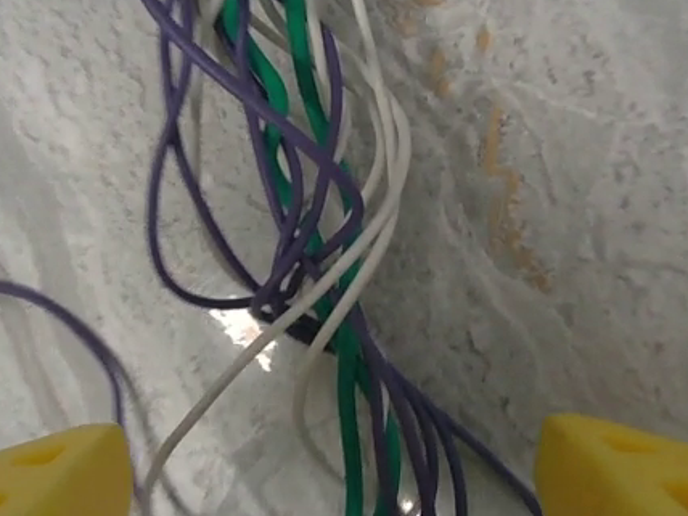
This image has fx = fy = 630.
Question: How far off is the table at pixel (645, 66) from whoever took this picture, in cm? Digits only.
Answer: 10.3

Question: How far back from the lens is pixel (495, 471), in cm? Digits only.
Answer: 11.3

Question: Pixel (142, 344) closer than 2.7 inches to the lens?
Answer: Nope

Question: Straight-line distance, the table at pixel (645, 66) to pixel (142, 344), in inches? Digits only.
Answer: 4.3

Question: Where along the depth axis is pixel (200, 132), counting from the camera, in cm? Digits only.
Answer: 12.6

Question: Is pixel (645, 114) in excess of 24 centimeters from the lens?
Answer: Nope

